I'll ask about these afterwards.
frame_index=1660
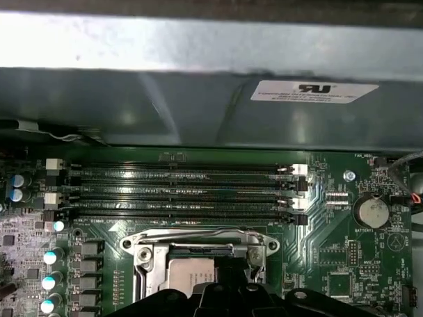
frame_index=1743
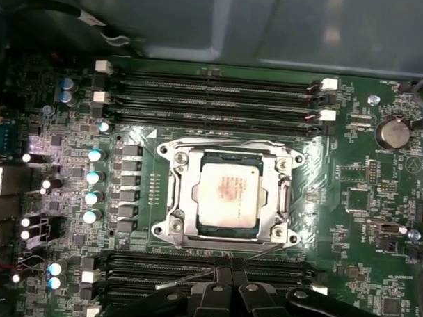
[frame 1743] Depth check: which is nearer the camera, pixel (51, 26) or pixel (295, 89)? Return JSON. {"estimate": "pixel (51, 26)"}
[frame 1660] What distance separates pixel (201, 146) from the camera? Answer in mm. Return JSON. {"estimate_mm": 182}
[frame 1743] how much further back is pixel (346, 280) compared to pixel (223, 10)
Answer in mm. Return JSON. {"estimate_mm": 57}
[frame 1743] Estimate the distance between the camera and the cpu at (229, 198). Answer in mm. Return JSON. {"estimate_mm": 184}
